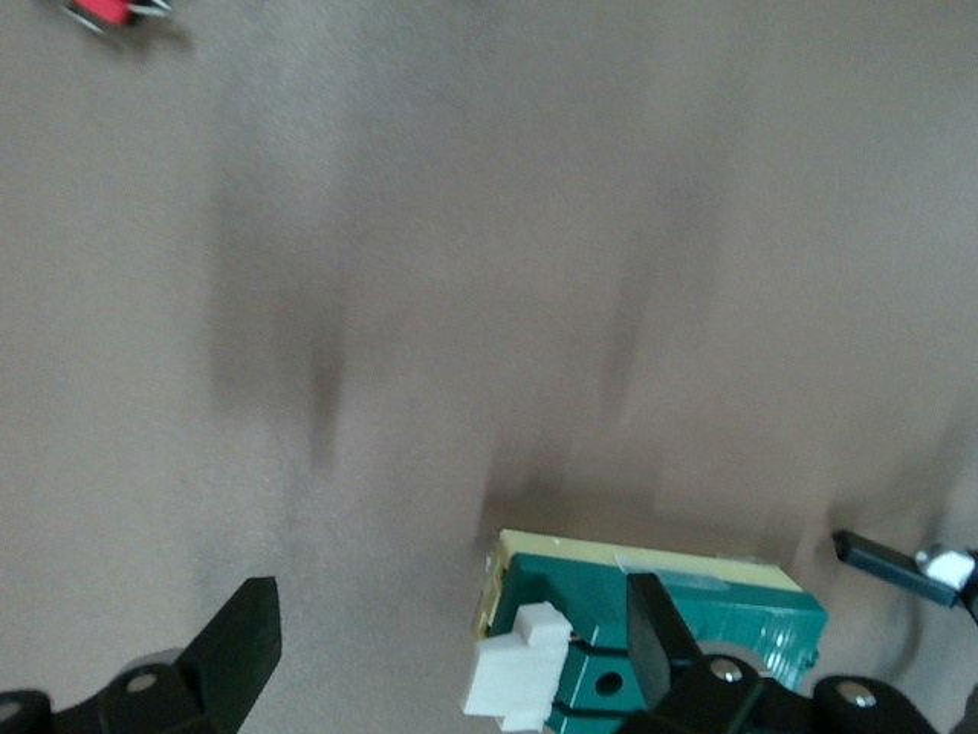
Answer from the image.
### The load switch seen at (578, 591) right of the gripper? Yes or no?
Yes

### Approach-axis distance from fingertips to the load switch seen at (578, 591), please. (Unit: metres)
It's 0.02 metres.

